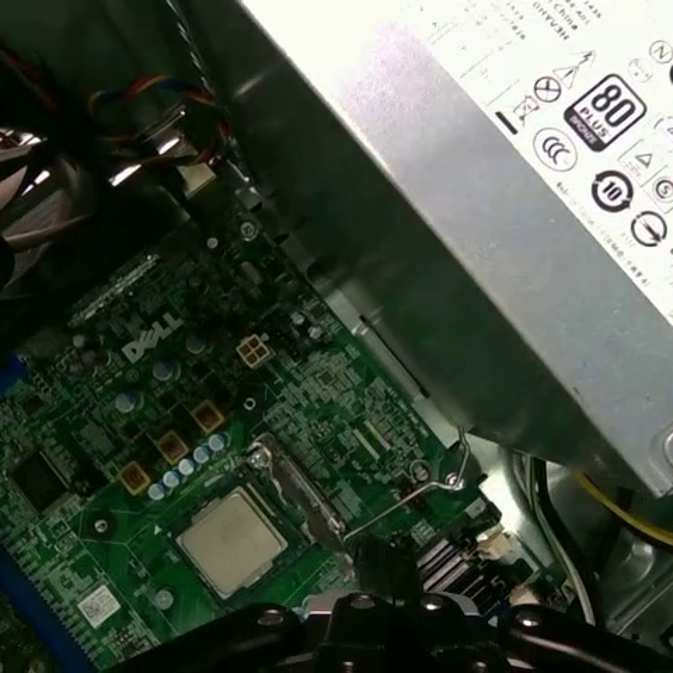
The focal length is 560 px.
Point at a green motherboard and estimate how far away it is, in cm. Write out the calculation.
Location: (199, 435)
Edge pixels: (36, 587), (351, 334)
Span in pixels = sqrt((351 - 36)^2 + (587 - 334)^2) = 404 px
Real span ≈ 16.0 cm
Depth = focal length * real span / span in pixels = 560 * 16.0 / 404 = 22.2 cm
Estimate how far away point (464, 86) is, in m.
0.088
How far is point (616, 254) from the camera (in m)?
0.087
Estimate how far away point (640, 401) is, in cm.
8.5
